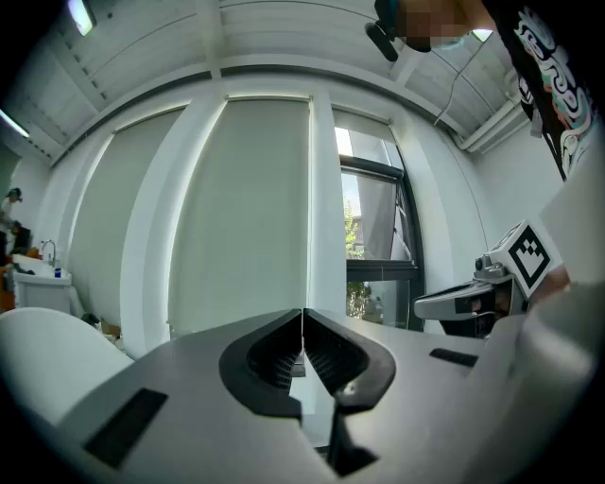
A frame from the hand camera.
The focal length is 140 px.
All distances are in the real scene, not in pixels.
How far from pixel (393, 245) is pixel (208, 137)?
1817 millimetres

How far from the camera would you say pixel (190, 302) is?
622 millimetres

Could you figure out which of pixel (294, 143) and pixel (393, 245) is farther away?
pixel (393, 245)

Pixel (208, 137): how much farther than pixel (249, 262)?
124 millimetres

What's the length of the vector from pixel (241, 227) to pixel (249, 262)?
196 millimetres

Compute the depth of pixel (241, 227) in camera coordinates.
742 millimetres

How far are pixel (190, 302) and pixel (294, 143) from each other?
1209 millimetres

